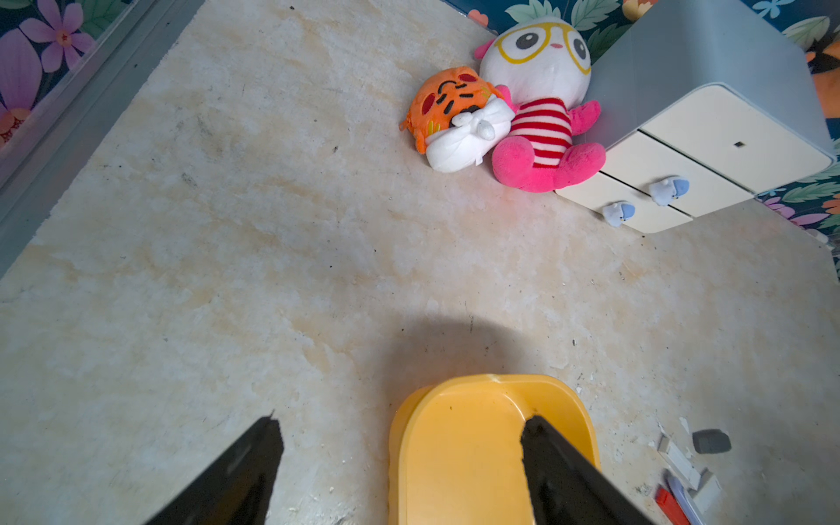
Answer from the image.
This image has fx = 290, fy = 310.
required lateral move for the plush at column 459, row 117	right
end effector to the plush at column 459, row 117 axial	9.5 inches
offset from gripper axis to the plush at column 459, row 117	1.9 inches to the right; 3.1 inches up
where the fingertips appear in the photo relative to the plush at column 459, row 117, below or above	below
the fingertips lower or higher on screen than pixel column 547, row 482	higher
